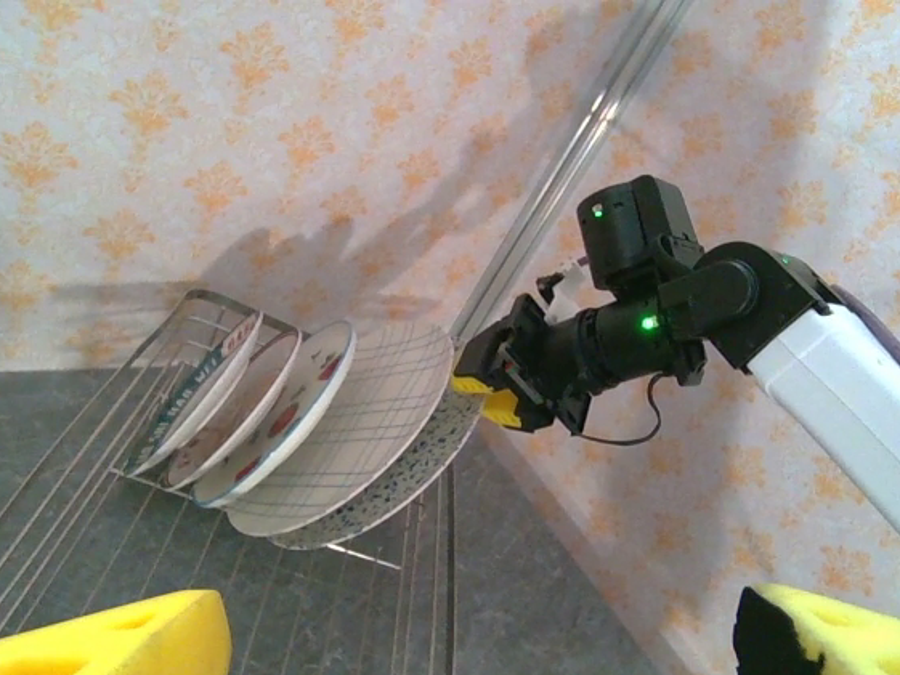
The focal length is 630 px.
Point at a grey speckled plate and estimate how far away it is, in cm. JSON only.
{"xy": [441, 436], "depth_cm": 49.7}
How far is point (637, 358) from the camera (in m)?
0.414
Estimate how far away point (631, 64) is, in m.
0.735
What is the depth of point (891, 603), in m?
0.613
